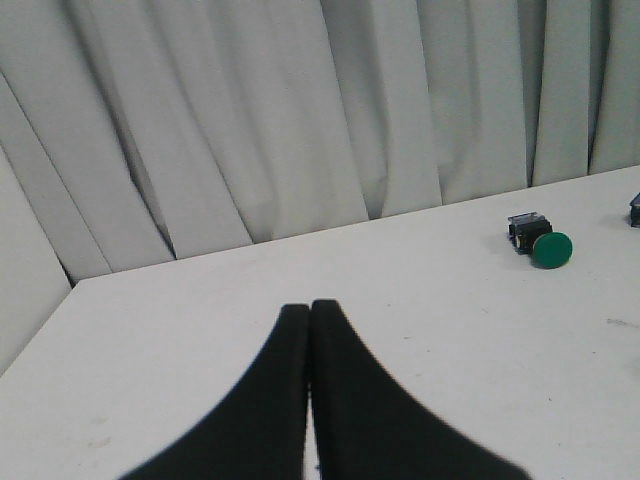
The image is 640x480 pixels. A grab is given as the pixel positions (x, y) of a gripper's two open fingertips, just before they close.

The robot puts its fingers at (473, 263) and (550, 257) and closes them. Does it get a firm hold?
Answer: No

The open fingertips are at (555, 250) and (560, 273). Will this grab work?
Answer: Yes

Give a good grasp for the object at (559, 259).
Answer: [[512, 262], [593, 257]]

